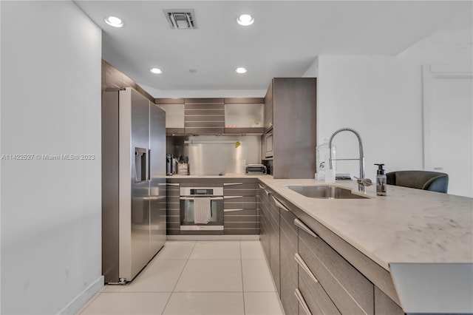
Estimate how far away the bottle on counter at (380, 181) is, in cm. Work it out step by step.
Opposite edges: (380, 163), (381, 196)
Real span ≈ 19.7 cm
Span in the image = sqrt((381 - 380)^2 + (196 - 163)^2) = 33 px
Focal length ≈ 220 px
Distance from the camera = focal length * real span / span in the image = 220 * 19.7 / 33 = 131.3 cm
